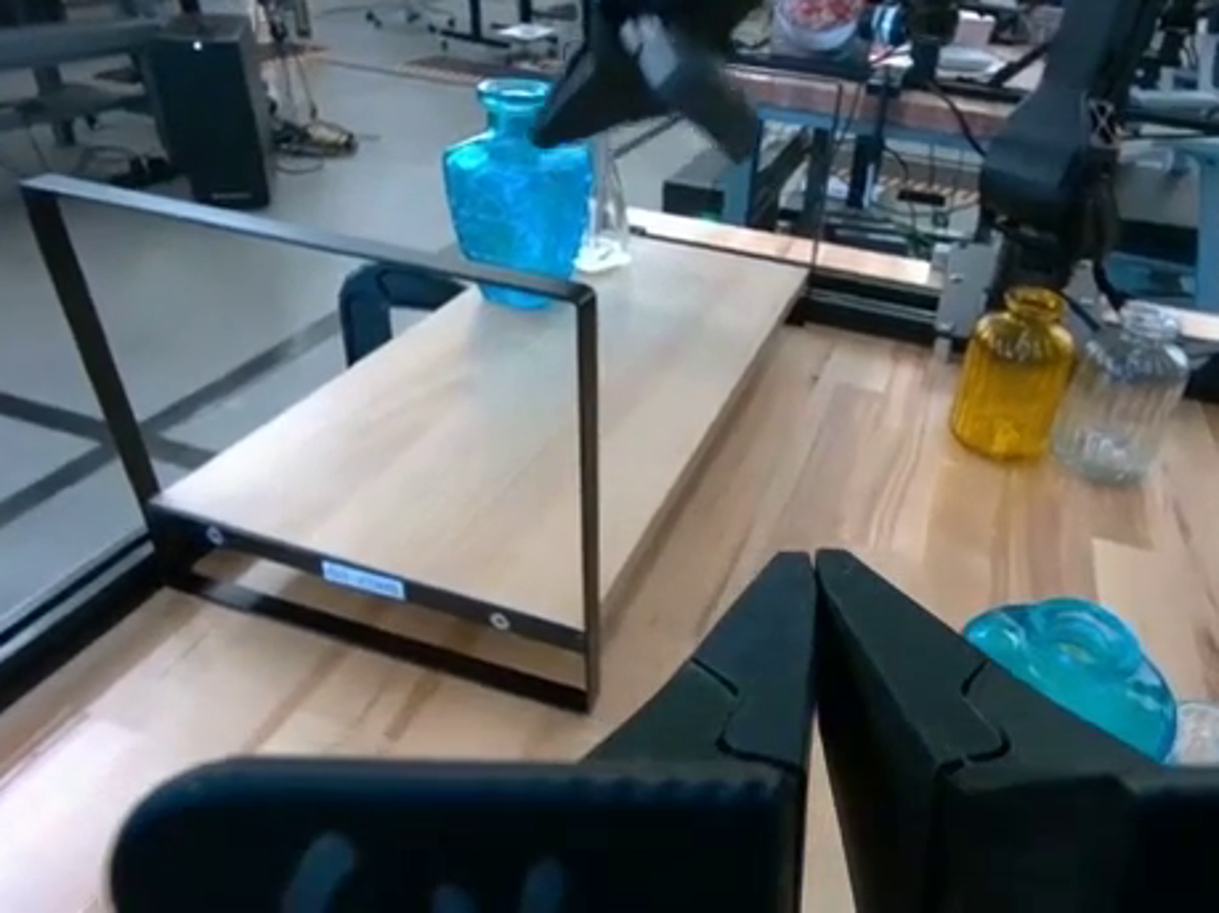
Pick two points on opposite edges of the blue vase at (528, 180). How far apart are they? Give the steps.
Actual size ~ 8.3 cm
Edge pixels: (447, 180), (590, 180)
Apparent size = 590 - 447 = 143 px
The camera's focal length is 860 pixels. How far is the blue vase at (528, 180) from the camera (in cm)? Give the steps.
Depth = focal length * actual size / apparent size = 860 * 8.3 / 143 = 49.9 cm
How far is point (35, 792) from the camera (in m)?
0.292
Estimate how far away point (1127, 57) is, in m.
0.559
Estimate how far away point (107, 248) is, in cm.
272.9
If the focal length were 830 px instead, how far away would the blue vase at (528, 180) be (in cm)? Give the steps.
Depth = focal length * actual size / apparent size = 830 * 8.3 / 143 = 48.2 cm
